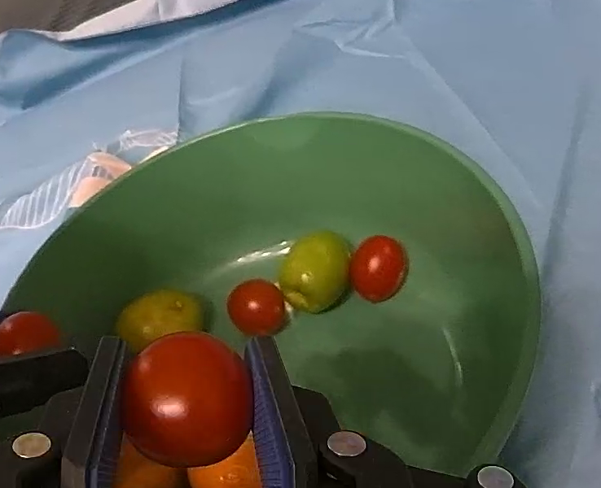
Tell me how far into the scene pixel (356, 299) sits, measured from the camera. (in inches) 9.4 inches.
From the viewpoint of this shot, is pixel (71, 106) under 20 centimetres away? Nope.
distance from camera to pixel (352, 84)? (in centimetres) 38.2 centimetres.
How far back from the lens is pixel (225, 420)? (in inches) 3.9 inches.
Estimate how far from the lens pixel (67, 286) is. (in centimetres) 21.7 centimetres.
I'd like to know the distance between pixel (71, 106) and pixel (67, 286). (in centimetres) 36.2 centimetres.
